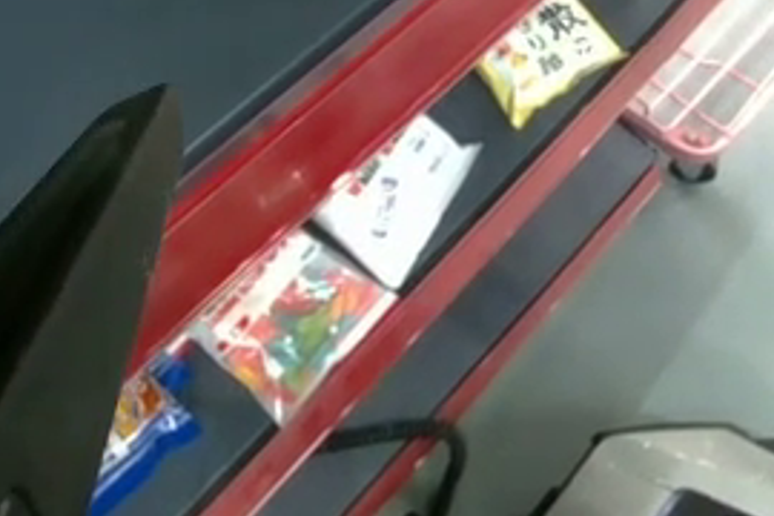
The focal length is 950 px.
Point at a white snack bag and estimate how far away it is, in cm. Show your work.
Location: (382, 207)
Edges: (354, 256), (435, 128)
Apparent size = sqrt((435 - 354)**2 + (256 - 128)**2) = 151 px
Real size ~ 12.3 cm
Distance from the camera = focal length * real size / apparent size = 950 * 12.3 / 151 = 77.4 cm
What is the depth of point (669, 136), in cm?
127.1
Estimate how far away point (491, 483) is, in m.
1.19
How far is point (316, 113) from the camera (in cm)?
31.9
